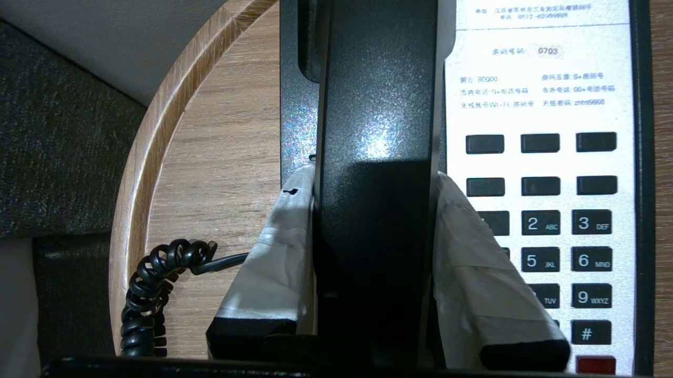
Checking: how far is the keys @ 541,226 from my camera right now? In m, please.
0.135

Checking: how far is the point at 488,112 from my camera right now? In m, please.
0.136

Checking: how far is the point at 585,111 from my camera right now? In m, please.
0.134

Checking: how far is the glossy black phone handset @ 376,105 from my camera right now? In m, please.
0.099

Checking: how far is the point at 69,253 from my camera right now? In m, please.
0.506

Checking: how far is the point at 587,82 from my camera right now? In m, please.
0.135

